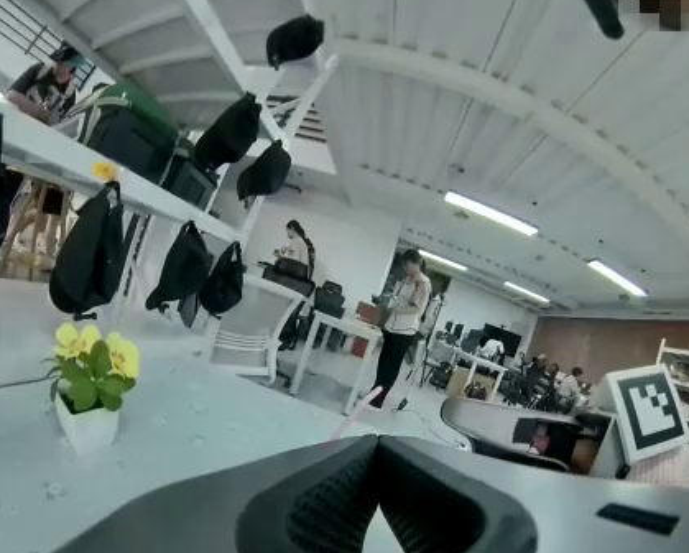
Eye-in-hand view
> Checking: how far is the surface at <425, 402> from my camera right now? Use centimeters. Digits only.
289
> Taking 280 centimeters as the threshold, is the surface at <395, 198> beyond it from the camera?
yes
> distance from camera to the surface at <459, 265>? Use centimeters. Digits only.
449
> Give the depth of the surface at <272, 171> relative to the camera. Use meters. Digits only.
0.87
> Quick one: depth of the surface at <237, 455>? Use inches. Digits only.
12
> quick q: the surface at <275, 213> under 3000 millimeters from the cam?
no
